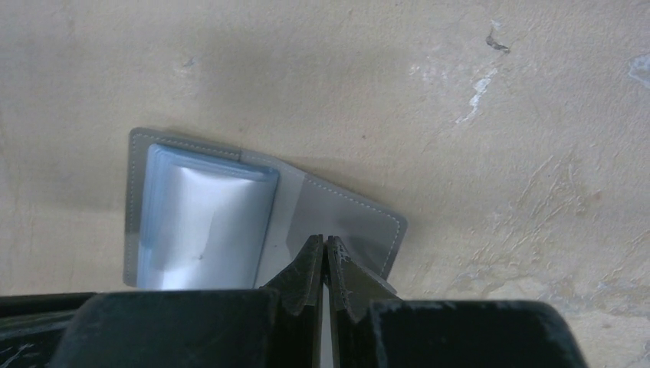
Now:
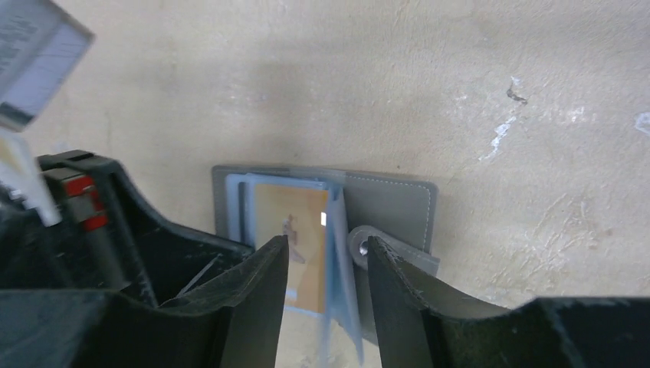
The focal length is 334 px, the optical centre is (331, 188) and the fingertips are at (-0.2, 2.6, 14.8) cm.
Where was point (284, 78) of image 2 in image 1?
[217, 34]
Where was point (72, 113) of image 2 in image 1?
out of view
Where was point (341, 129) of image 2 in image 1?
[293, 95]
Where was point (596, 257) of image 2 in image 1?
[584, 223]
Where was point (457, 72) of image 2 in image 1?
[427, 17]
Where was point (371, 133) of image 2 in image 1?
[329, 97]
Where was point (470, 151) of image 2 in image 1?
[445, 113]
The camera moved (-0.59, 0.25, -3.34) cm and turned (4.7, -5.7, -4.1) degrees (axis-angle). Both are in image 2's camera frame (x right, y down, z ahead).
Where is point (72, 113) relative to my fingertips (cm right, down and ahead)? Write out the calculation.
In image 1: out of view, so can't triangulate
Depth by eye ~ 26.4 cm
Right of the camera ~ -20.8 cm
Down from the camera ~ -6.1 cm
From the fingertips = (right, down, depth) - fingertips = (-20.8, -6.1, 26.4) - (-0.2, 2.6, 14.8) = (-20.6, -8.7, 11.6) cm
Would the fingertips close on that exact spot? no
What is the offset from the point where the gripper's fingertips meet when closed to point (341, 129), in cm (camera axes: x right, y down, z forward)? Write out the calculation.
In image 1: (293, 95)
Lens distortion: small
With the camera's turn undone = (293, 95) rotated by (-4.7, 5.7, 4.1) degrees = (332, 123)
Disparity in x = 332 - 341 = -9 px, too small to triangulate
Depth by eye ~ 21.4 cm
Right of the camera = (x - centre x) * depth / focal length = (341 - 331) * 21.4 / 334 = 0.6 cm
Down from the camera = (y - centre y) * depth / focal length = (129 - 188) * 21.4 / 334 = -3.8 cm
From the fingertips = (right, down, depth) - fingertips = (0.6, -3.8, 21.4) - (-0.2, 2.6, 14.8) = (0.8, -6.4, 6.6) cm
Would the fingertips close on that exact spot? no
